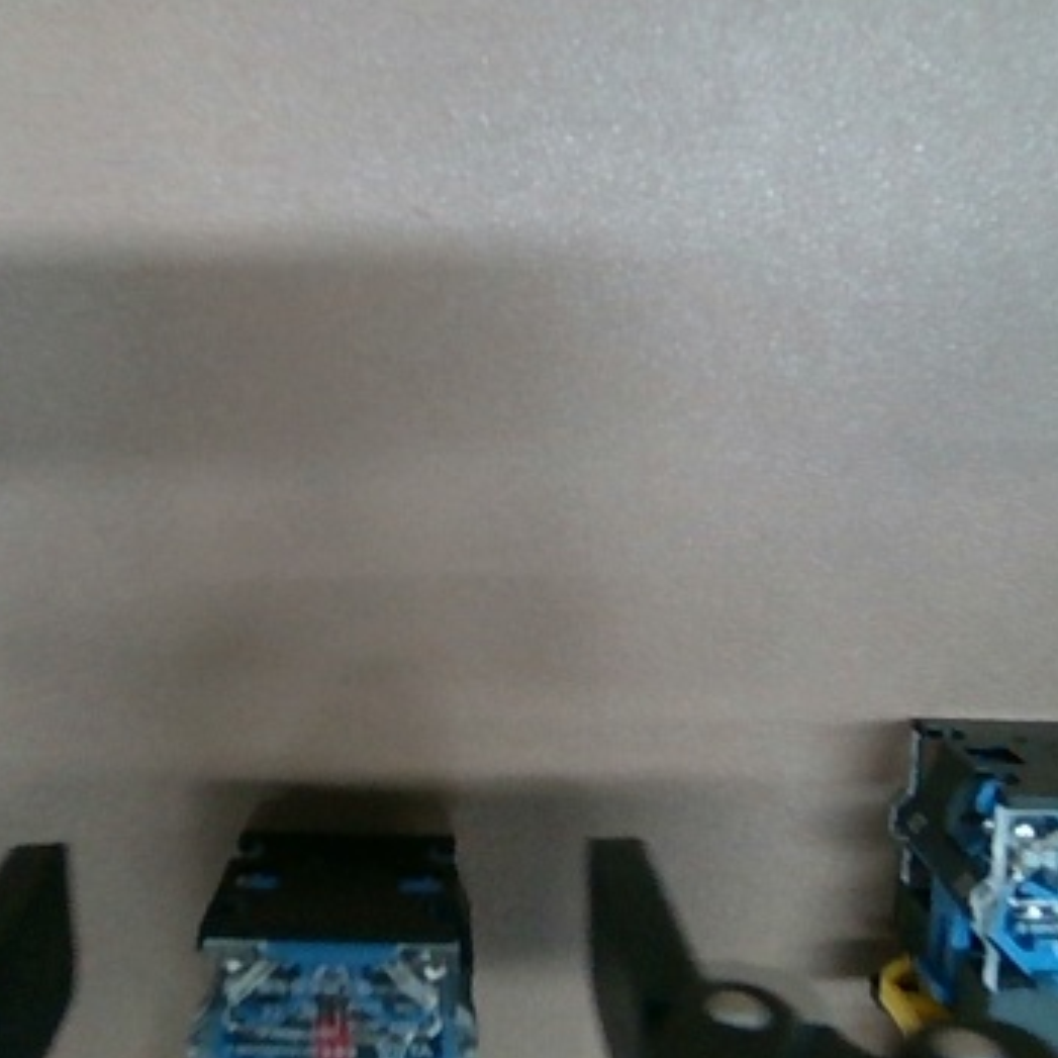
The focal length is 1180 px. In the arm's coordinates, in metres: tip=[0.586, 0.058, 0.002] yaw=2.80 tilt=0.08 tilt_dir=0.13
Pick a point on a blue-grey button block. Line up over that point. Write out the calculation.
Blue-grey button block: at (341, 1014)
Spot straight below the gripper: (326, 883)
Gap right in the image ≈ 0.004 m
Gap up in the image ≈ -0.006 m
Image right, in the arm's axes = (cos(yaw), sin(yaw)) = (cos(2.80), sin(2.80)) = (-0.942, 0.335)
Image up, in the arm's axes = (-sin(yaw), cos(yaw)) = (-0.335, -0.942)
Move = gap right · image right + gap up · image up = 0.004 · (-0.942, 0.335) + (-0.006) · (-0.335, -0.942) = (-0.002, 0.007) m
Goal = tip + move = (0.586, 0.058) + (-0.002, 0.007) = (0.584, 0.065) m
Distance to move = √((-0.002)² + 0.007²) = 0.007 m
Lined up already (within 0.02 m)? 0.007 < 0.02, so yes
